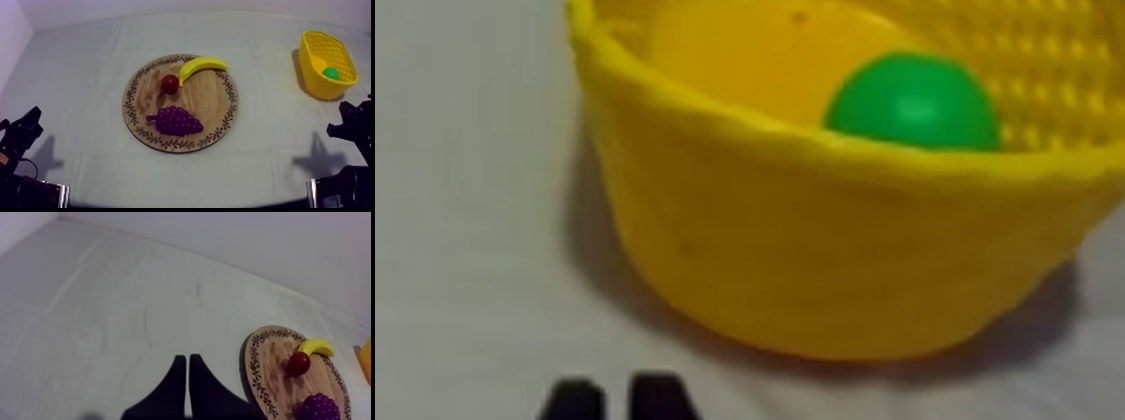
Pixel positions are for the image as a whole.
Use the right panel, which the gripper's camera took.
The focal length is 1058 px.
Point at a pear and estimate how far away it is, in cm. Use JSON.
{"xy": [912, 104], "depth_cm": 31.9}
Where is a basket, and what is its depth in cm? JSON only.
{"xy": [855, 239], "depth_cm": 26.4}
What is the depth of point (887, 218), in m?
0.255
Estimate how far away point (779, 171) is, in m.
0.249
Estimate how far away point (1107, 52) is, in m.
0.324
